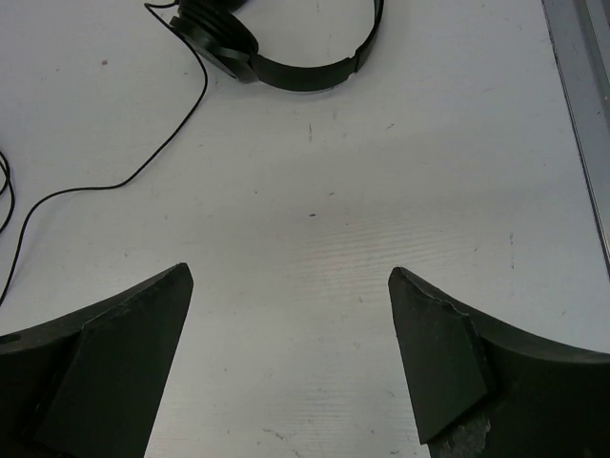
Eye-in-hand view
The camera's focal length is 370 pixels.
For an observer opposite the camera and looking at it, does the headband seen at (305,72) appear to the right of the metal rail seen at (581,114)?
yes
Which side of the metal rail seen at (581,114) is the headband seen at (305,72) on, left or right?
left
